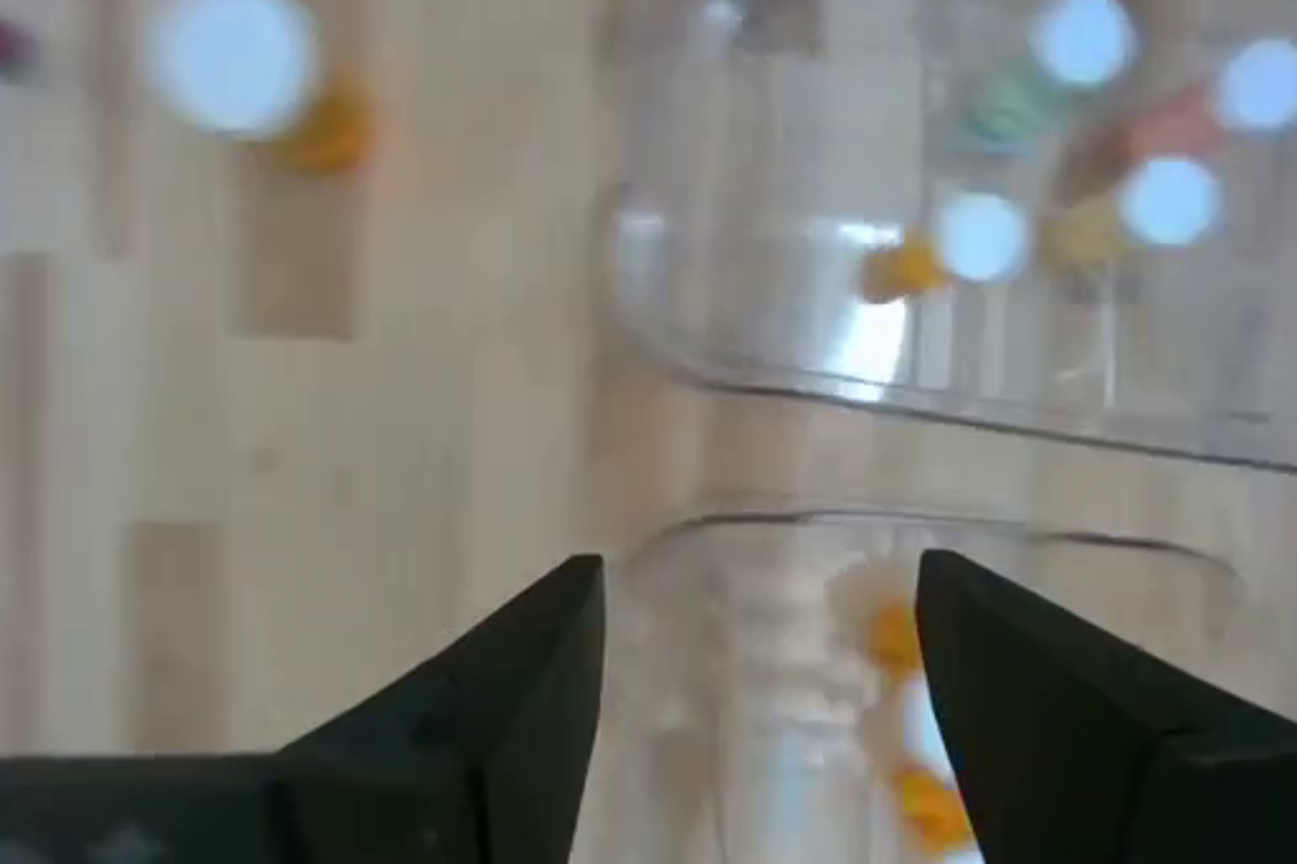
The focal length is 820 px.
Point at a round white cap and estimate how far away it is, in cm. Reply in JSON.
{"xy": [1171, 191], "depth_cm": 24.8}
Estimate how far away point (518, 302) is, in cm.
31.2
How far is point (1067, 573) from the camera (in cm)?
32.2
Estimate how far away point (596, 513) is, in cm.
31.9
